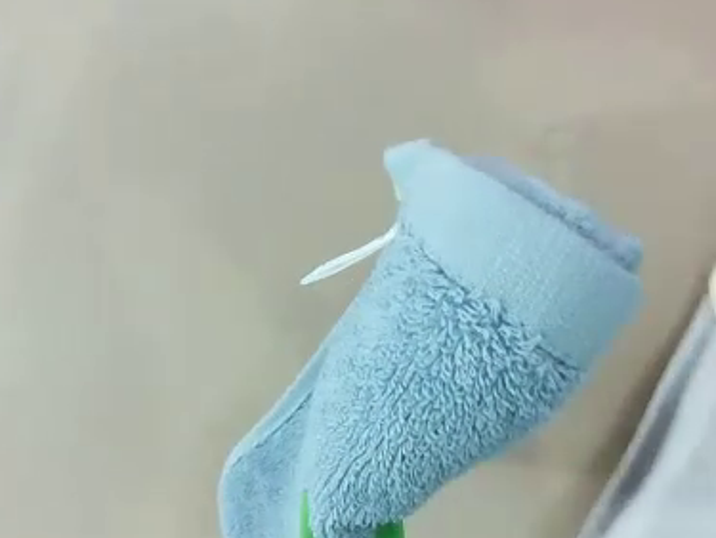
Prompt: Please report the distance between the lens and the point at (207,37). [millimetres]
Response: Approximately 458 millimeters.

Prompt: How far are the point at (650,292) and the point at (48,468) from each other, in millimetres?
Response: Approximately 445 millimeters.

Prompt: For the point at (323,184) and the point at (96,124), whose distance to the camera is larger?
Response: The point at (96,124).

Prompt: the depth at the point at (29,130), in millimetres?
Response: Approximately 535 millimeters.

